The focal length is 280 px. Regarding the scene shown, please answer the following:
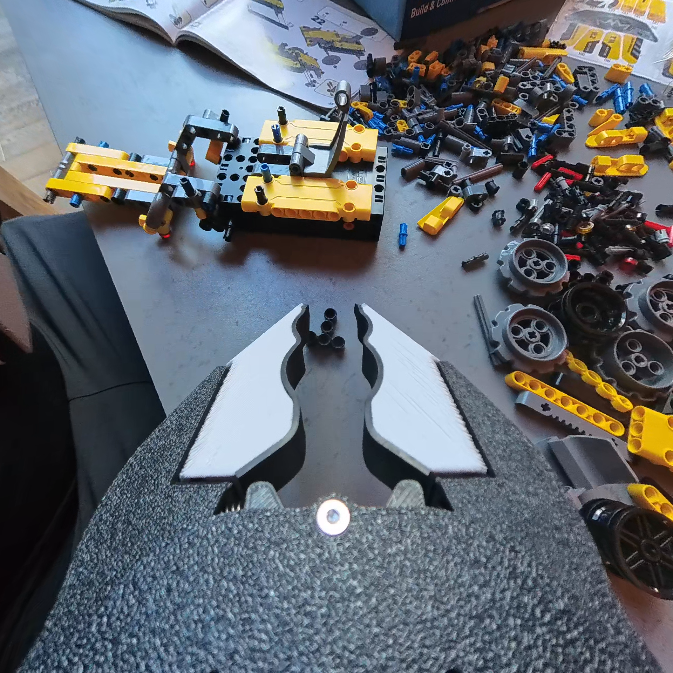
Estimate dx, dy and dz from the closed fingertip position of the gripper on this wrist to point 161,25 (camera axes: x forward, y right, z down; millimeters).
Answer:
(99, -156, -264)

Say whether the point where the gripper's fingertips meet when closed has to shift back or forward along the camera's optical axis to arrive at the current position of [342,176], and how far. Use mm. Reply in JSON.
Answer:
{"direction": "forward", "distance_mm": 21}

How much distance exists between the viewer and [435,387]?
8.6 cm

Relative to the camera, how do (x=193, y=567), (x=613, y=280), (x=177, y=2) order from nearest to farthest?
(x=193, y=567)
(x=613, y=280)
(x=177, y=2)

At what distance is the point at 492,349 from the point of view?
0.514 ft

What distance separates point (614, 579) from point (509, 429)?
0.412 ft

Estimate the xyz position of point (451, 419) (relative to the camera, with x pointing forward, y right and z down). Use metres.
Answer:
(0.076, 0.031, 0.022)

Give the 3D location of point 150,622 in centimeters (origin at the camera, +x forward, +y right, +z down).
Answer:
(4.0, -2.6, 4.0)

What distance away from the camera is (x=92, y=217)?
0.198 m

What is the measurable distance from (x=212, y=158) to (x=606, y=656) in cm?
25.1

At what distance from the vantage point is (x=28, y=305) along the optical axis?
10.12 inches

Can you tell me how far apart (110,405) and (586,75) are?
1.532ft

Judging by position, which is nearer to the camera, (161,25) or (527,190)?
(527,190)

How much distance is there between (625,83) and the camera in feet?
0.764

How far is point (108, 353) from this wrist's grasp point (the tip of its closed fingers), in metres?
0.226

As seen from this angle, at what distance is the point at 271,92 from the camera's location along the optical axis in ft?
0.782

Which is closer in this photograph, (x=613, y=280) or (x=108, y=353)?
(x=613, y=280)

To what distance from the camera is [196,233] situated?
19.2cm

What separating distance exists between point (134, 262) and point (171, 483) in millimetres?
178

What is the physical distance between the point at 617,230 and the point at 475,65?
173 millimetres

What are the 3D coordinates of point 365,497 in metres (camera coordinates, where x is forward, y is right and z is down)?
(0.138, 0.014, 0.079)

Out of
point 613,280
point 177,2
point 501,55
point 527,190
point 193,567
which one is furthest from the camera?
point 177,2

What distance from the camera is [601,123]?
0.214 metres

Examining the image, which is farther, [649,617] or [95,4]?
[95,4]

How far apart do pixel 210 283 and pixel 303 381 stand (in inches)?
3.49

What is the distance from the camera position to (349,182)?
0.162m

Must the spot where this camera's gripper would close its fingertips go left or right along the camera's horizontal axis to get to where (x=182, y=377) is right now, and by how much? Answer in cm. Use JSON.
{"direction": "left", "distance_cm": 8.7}
